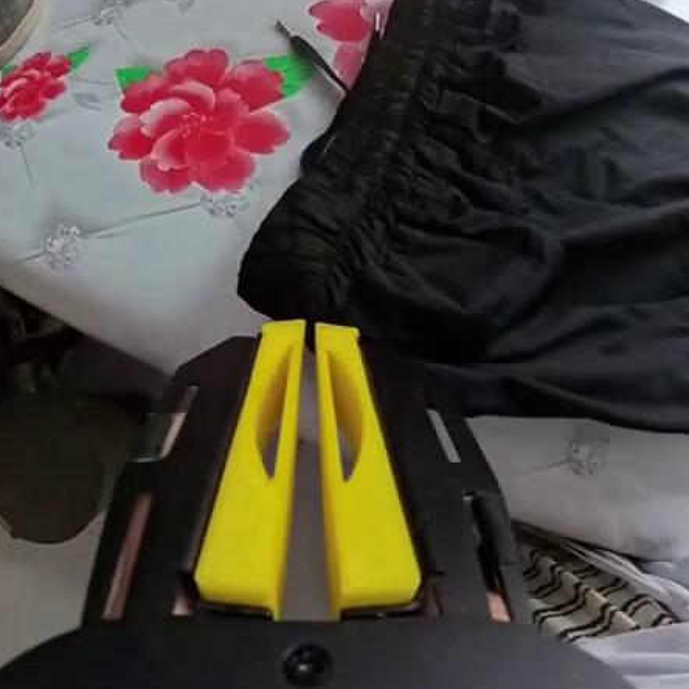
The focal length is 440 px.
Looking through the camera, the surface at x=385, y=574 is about 2.5 inches away.
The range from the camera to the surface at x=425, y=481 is 3.1 inches.
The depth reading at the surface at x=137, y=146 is 10.0 inches.
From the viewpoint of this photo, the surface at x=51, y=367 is 35.1 inches away.
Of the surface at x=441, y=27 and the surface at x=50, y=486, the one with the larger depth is the surface at x=50, y=486.
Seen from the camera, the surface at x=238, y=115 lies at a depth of 10.4 inches.
